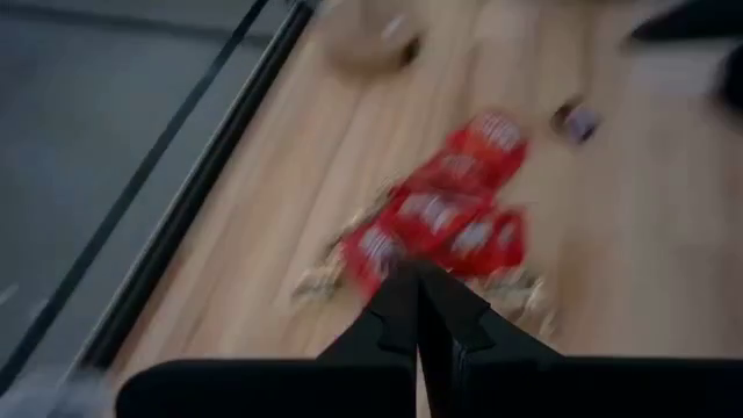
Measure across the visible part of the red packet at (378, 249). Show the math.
Actual span ~ 5.4 cm
Edges: (351, 272), (395, 236)
Span in pixels = sqrt((395 - 351)**2 + (272 - 236)**2) = 57 px
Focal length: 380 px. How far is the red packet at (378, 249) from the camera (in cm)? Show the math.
Depth = focal length * actual span / span in pixels = 380 * 5.4 / 57 = 36.0 cm
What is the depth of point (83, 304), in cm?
134.5
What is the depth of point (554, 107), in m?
0.434
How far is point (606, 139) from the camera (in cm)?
40.5
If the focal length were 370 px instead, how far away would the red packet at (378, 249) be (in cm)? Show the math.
Depth = focal length * actual span / span in pixels = 370 * 5.4 / 57 = 35.1 cm
